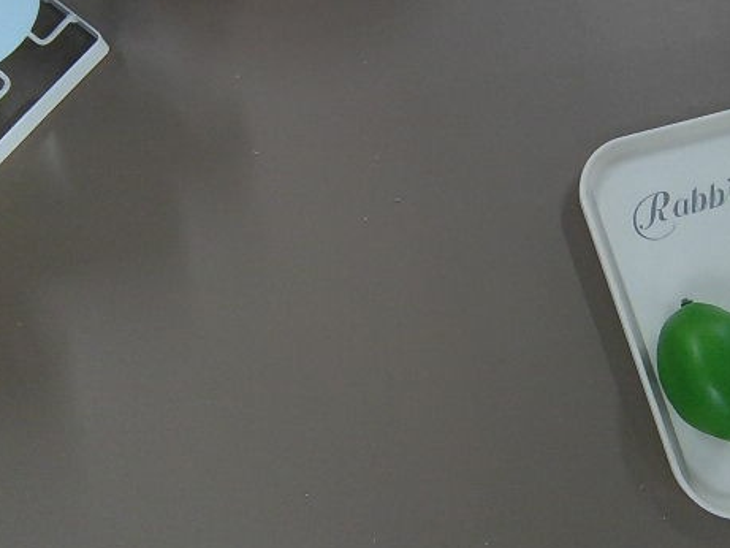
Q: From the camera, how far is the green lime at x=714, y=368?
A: 367 millimeters
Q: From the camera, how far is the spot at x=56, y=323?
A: 428 millimeters
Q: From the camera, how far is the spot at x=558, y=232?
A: 430 millimeters
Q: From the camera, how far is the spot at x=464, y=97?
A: 451 millimeters
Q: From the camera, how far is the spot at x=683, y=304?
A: 407 millimeters
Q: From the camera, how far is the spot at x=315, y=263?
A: 431 millimeters
